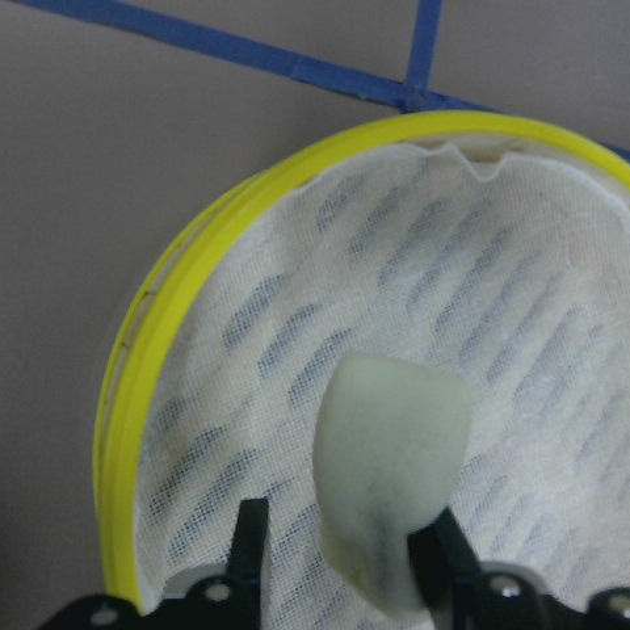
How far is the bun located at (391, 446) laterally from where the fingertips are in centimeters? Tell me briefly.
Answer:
It's 1.2 centimetres right.
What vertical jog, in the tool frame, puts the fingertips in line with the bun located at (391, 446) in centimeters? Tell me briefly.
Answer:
The bun located at (391, 446) is 2.5 centimetres up.
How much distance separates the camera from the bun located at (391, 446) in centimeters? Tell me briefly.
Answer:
The bun located at (391, 446) sits about 15.4 centimetres away.
